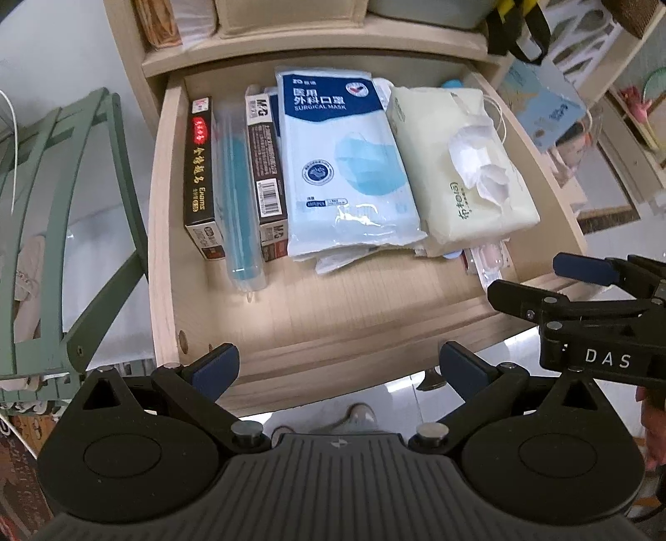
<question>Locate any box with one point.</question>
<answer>(x=267, y=175)</answer>
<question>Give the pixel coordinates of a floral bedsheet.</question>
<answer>Not in this picture.</answer>
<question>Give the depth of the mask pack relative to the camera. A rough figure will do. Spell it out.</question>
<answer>Two hundred thirty-one millimetres.</answer>
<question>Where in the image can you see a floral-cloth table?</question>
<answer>Not in view.</answer>
